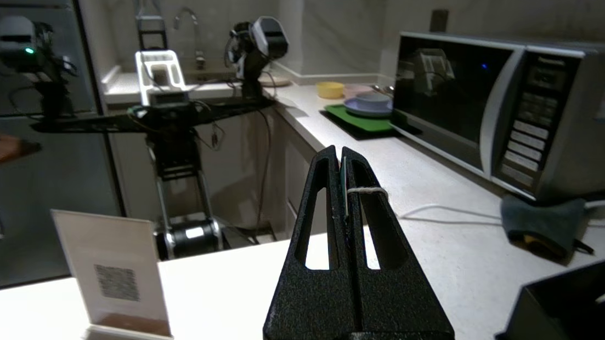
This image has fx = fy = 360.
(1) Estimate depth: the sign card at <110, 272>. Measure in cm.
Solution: 36.1 cm.
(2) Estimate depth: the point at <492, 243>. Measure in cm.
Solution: 55.4 cm.
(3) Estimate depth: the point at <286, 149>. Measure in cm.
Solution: 138.6 cm.
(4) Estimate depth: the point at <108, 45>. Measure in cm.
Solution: 171.2 cm.
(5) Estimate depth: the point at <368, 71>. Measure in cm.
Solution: 166.0 cm.
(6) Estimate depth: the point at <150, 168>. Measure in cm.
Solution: 168.3 cm.
